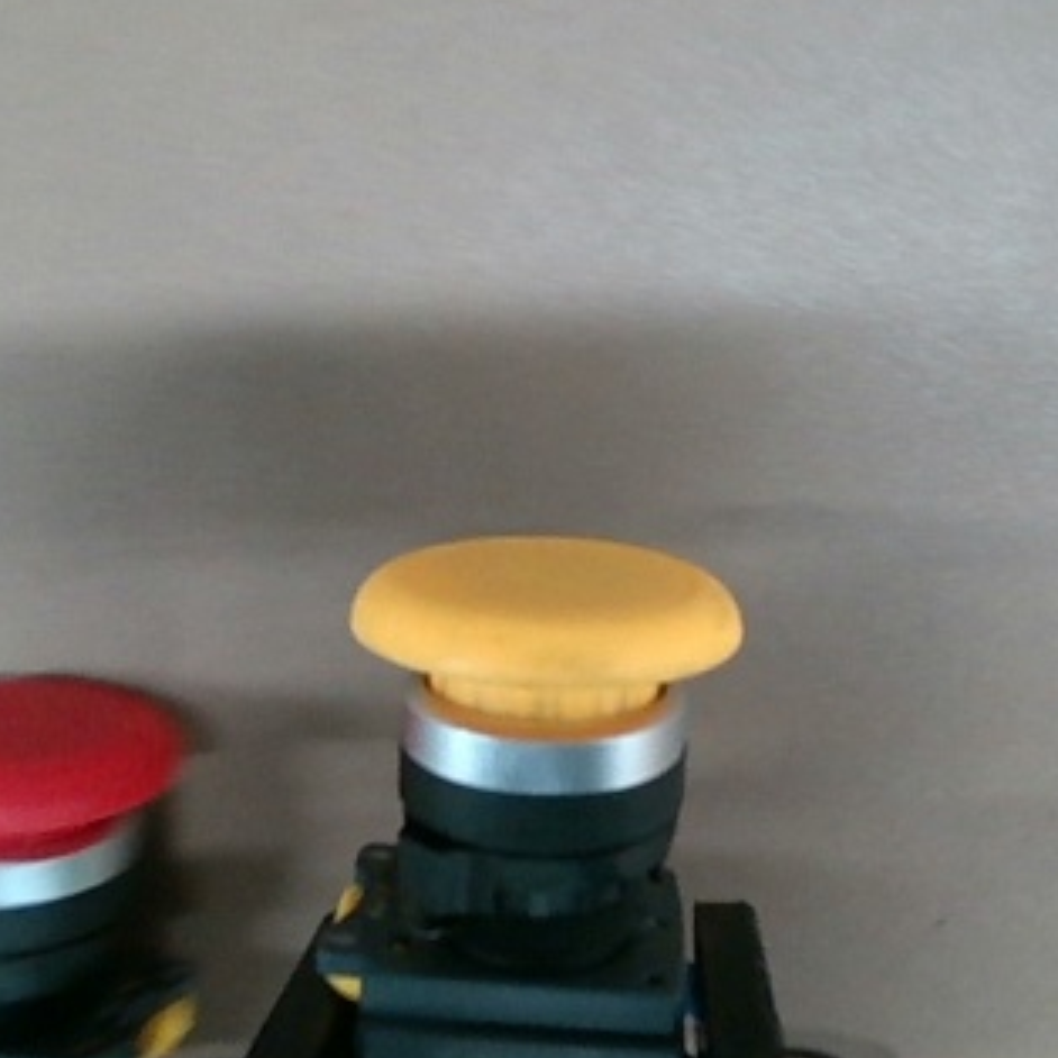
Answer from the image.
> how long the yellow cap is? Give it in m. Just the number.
0.039
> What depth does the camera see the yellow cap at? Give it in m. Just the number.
0.126
